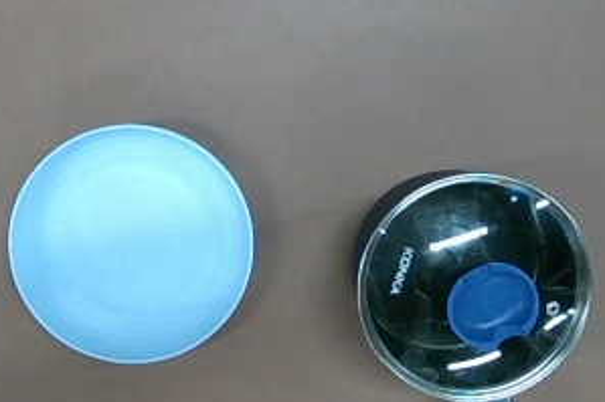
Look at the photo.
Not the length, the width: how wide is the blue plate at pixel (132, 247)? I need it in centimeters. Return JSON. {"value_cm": 19.9}
